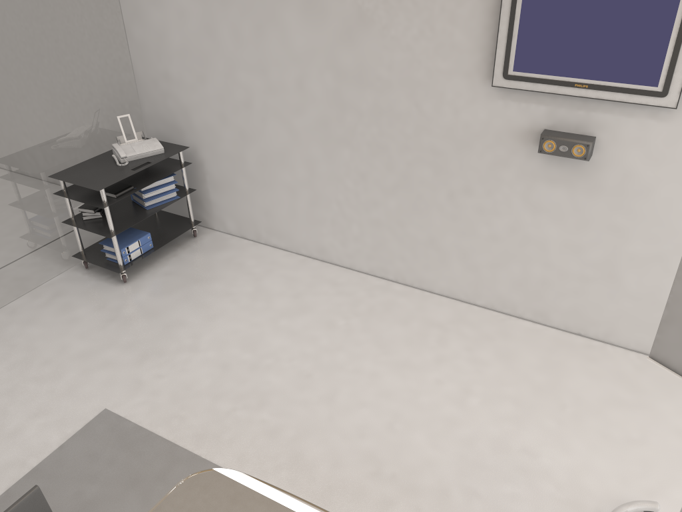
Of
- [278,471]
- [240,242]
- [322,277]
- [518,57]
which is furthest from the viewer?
[240,242]

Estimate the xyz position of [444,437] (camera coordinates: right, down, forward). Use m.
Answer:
(0.60, 1.04, 3.40)

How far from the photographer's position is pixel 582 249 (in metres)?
3.85

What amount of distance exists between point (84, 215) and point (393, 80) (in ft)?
8.87

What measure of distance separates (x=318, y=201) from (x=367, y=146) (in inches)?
27.4

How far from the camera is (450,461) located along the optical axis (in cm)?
325

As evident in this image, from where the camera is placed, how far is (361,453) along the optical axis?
3310 millimetres

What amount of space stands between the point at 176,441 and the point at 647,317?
10.0 feet

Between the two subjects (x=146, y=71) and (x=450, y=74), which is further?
(x=146, y=71)

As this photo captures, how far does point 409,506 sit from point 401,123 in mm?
2435

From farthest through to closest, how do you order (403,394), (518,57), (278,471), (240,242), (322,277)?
(240,242) → (322,277) → (403,394) → (518,57) → (278,471)

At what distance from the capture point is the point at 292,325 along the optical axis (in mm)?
4315

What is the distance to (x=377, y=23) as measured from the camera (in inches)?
151

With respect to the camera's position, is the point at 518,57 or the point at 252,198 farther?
the point at 252,198

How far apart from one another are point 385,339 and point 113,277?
7.77ft

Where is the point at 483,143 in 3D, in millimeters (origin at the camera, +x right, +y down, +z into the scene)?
(927, -736, 3849)

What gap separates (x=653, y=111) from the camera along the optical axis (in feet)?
10.7

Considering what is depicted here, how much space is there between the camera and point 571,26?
3228mm

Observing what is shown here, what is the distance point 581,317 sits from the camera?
4.08 m

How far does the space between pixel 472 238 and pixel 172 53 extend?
9.29 feet

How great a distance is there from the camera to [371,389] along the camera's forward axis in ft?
12.3

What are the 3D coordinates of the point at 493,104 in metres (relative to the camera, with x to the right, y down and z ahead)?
(0.95, -0.95, 3.70)

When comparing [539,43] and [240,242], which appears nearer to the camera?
[539,43]
